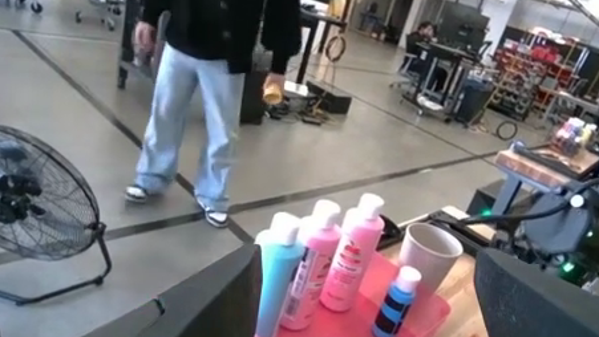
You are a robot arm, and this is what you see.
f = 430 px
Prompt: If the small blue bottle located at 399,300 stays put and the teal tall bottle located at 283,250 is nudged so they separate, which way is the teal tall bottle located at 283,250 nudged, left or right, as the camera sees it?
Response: Left

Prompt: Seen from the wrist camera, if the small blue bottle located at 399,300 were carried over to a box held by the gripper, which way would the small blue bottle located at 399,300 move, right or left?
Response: Left

